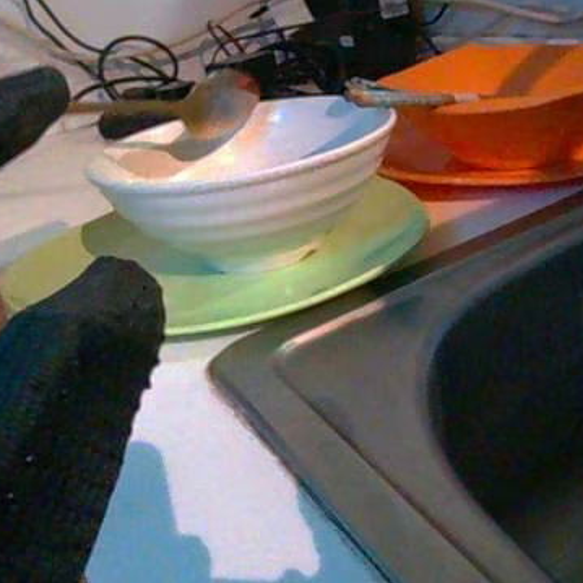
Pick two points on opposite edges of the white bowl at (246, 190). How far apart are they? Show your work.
Real size: about 12.0 cm
Edge pixels: (126, 217), (381, 160)
Size in pixels = sqrt((381 - 126)^2 + (217 - 160)^2) = 261 px
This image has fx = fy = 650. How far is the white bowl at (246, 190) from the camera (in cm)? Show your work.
Depth = focal length * real size / size in pixels = 650 * 12.0 / 261 = 29.9 cm
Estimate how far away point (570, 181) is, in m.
0.39
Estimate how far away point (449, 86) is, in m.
0.50
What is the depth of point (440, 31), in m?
0.75
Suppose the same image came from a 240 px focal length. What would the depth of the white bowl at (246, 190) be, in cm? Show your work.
Depth = focal length * real size / size in pixels = 240 * 12.0 / 261 = 11.0 cm
